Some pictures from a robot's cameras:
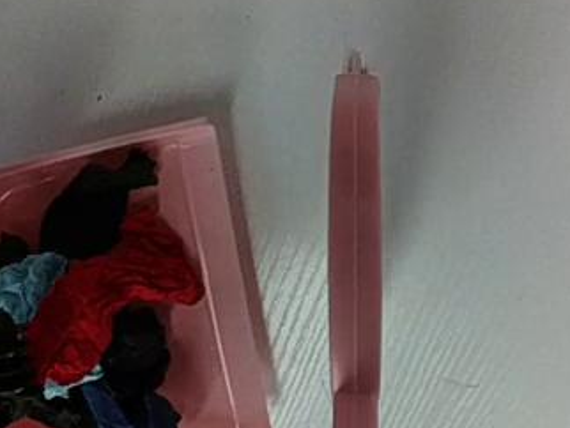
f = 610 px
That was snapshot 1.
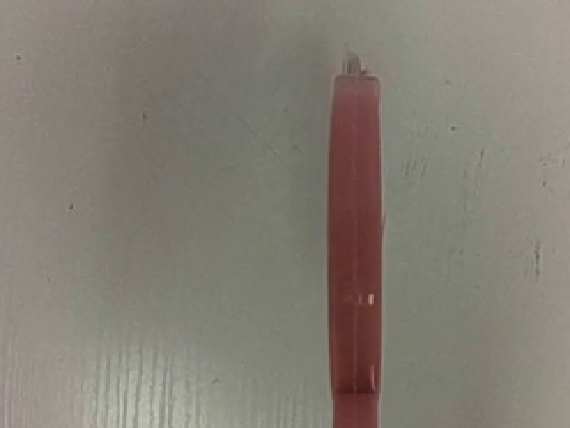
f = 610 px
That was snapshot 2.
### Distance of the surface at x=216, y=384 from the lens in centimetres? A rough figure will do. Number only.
27

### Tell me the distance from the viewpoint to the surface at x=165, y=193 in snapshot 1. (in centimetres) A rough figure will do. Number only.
26

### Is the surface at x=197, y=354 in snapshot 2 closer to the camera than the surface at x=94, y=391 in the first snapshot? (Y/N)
N.

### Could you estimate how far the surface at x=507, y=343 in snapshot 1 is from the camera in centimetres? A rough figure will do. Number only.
26

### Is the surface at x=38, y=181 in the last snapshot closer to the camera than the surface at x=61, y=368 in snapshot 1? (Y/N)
N.

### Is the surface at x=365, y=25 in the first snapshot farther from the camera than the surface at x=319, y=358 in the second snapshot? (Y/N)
N.

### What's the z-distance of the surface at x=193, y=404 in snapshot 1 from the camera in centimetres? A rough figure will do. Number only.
27

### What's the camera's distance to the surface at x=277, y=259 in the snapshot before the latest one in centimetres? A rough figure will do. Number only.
26

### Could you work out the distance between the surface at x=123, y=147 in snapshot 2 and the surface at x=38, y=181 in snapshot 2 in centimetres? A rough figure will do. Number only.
4

